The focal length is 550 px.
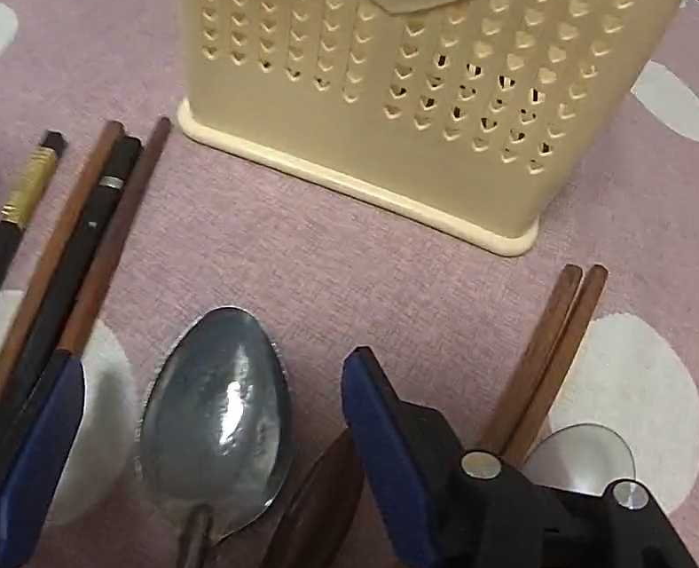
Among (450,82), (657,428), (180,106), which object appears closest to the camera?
(450,82)

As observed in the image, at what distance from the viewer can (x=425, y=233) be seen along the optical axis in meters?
0.176

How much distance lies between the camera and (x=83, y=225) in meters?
0.146

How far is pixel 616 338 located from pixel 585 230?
1.72 inches

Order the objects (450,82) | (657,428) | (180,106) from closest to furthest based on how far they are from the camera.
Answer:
(450,82), (657,428), (180,106)

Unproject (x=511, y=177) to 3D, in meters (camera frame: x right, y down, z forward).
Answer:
(0.049, -0.030, 0.154)

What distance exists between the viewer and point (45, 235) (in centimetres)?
14.7

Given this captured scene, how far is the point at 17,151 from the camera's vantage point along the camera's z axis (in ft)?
0.529

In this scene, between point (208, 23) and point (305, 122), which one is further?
point (305, 122)

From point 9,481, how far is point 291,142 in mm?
133

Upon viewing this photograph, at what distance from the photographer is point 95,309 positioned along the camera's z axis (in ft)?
0.453

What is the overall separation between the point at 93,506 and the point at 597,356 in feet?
0.501

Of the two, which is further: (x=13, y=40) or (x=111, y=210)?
(x=13, y=40)

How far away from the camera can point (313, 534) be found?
0.115m

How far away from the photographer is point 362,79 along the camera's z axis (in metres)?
0.143

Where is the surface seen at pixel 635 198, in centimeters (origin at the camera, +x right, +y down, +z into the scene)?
(12.5, -3.1, 20.9)

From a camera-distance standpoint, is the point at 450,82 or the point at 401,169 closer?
the point at 450,82

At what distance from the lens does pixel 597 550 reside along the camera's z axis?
6.8 centimetres

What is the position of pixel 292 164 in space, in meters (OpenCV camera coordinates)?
(-0.018, -0.039, 0.175)

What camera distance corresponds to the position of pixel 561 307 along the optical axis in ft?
0.543

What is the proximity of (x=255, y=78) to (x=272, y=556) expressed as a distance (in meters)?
0.130

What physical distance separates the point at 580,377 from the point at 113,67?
0.206 meters

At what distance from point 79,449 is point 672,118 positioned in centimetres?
30.8
